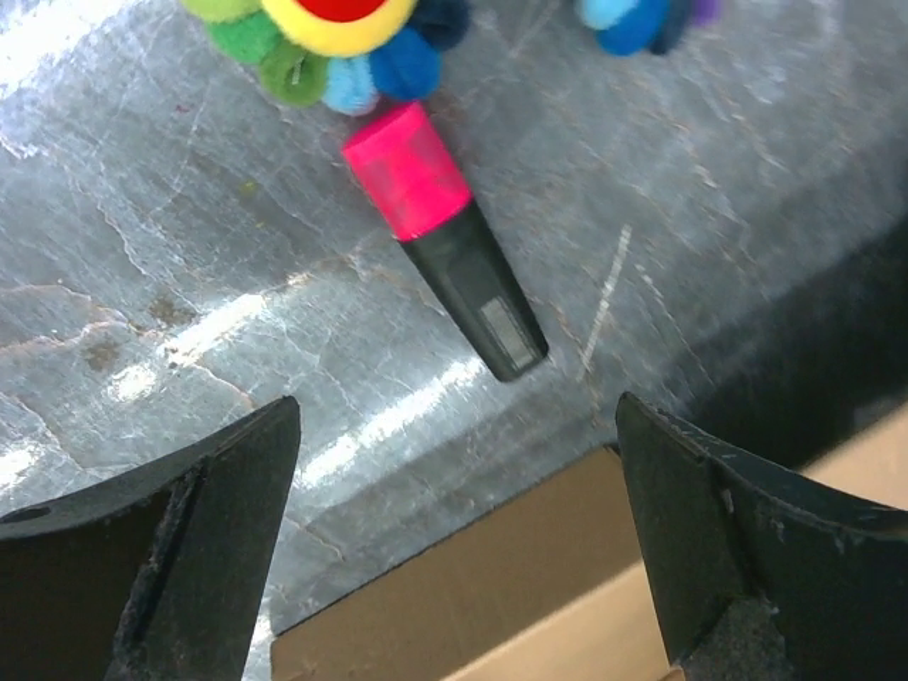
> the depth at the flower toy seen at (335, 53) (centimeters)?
Approx. 13.9cm
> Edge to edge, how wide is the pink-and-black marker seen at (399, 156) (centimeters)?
Approx. 2.6cm
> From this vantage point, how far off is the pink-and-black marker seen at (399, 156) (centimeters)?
Approx. 15.5cm
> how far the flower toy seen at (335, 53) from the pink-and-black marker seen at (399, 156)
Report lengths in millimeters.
Approx. 30mm
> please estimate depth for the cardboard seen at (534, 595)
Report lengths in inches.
Approx. 8.6in
